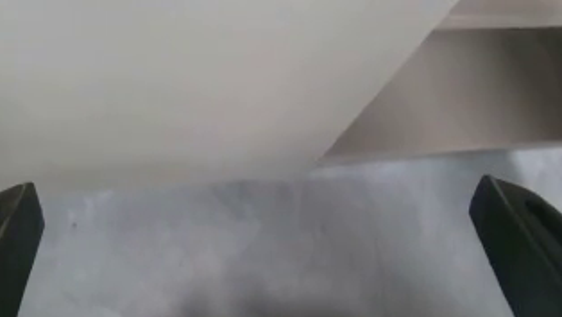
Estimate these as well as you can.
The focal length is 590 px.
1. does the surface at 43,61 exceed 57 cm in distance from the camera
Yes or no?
No.
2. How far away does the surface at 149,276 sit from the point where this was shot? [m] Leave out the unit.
0.725
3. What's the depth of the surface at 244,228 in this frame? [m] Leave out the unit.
0.780
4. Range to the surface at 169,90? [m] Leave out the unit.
0.440
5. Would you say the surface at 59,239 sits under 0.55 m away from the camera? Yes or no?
No.
